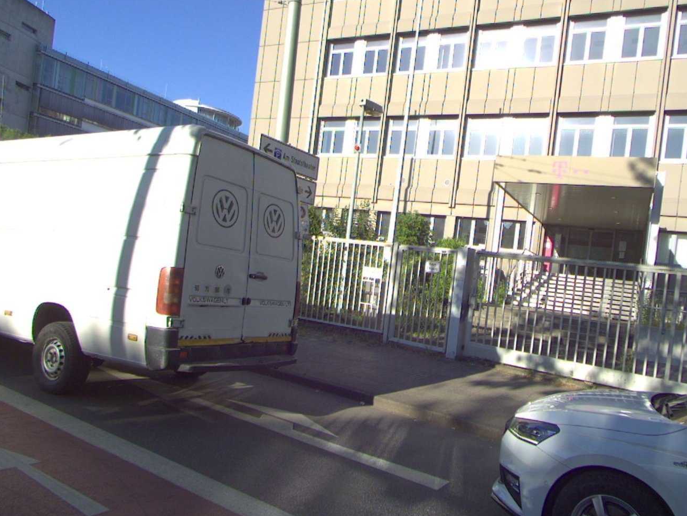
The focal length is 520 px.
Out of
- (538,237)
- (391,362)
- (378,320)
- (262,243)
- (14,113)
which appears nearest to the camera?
(262,243)

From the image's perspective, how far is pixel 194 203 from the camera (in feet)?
15.5

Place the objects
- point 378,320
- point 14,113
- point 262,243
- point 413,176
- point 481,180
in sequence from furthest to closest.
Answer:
point 14,113
point 413,176
point 481,180
point 378,320
point 262,243

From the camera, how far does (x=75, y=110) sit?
217 feet

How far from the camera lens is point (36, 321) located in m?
5.56

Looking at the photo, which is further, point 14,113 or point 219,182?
point 14,113

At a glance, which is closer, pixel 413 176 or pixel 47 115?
pixel 413 176

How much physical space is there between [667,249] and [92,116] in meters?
66.3

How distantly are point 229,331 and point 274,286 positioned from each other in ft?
2.46

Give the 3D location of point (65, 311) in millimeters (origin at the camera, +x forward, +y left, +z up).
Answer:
(5354, 2741, -509)

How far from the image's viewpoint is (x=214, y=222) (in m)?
4.89

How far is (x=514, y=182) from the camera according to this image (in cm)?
1639

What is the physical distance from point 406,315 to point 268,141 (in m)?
4.76

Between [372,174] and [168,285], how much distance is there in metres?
26.5

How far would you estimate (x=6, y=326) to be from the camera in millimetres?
5732

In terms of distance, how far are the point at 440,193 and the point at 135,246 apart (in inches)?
965

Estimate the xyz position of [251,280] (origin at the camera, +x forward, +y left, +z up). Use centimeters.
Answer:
(531, 92, -22)

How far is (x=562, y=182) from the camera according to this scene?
618 inches

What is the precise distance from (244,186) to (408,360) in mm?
4928

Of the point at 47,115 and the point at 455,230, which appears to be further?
the point at 47,115

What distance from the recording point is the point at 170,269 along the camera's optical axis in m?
4.50

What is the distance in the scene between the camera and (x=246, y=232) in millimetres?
5247

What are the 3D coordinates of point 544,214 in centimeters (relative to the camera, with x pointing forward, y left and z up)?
(2219, -873, 181)
